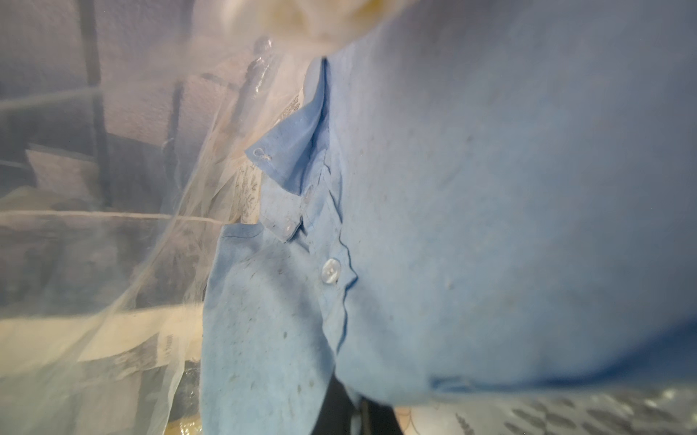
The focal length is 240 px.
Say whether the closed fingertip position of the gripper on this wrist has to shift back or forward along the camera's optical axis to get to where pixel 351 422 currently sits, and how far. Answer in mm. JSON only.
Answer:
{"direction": "back", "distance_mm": 30}

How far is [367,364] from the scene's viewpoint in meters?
0.083

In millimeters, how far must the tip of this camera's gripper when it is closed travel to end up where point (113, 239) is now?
356

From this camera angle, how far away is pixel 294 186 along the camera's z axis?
0.618ft

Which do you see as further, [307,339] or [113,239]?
[113,239]

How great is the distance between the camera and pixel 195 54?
325mm

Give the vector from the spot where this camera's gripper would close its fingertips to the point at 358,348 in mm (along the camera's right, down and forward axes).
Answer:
(2, -7, -6)

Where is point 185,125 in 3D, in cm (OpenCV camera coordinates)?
(-27.1, -14.3, 40.0)

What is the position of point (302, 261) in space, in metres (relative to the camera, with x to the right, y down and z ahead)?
(-0.031, 0.026, 0.158)

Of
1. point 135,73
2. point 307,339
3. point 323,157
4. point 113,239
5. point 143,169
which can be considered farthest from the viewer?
point 143,169

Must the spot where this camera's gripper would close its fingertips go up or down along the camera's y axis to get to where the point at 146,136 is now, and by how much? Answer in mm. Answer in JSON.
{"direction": "up", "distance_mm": 177}

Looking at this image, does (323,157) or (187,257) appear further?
(187,257)

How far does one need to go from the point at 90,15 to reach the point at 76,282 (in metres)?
0.278

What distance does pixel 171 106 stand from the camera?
371 millimetres

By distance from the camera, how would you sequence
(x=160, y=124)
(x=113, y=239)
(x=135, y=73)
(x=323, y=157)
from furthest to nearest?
(x=160, y=124) → (x=135, y=73) → (x=113, y=239) → (x=323, y=157)

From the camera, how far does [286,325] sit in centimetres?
13.3

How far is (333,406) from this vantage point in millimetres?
66

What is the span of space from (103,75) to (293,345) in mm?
429

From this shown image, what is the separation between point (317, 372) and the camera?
0.106 m

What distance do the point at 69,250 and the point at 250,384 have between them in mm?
304

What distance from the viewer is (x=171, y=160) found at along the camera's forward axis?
1.456 feet

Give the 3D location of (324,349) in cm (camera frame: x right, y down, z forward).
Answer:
(-1.2, 5.6, 11.1)

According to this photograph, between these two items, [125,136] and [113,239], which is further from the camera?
[125,136]

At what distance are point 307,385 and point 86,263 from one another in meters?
0.328

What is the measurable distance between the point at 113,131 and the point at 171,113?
0.096m

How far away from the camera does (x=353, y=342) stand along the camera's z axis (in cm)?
9.1

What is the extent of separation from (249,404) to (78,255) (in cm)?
30.2
